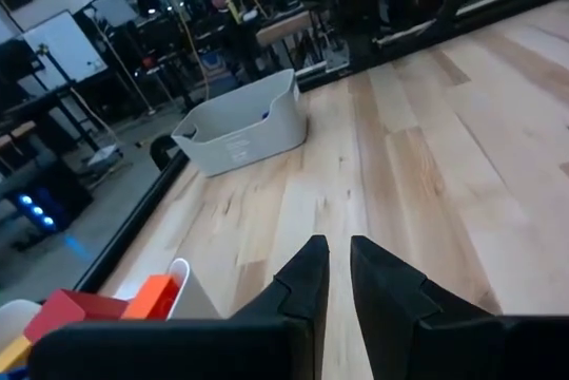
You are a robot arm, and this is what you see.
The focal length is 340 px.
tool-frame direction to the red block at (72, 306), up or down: down
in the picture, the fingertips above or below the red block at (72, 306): above
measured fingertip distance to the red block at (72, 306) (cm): 17.2
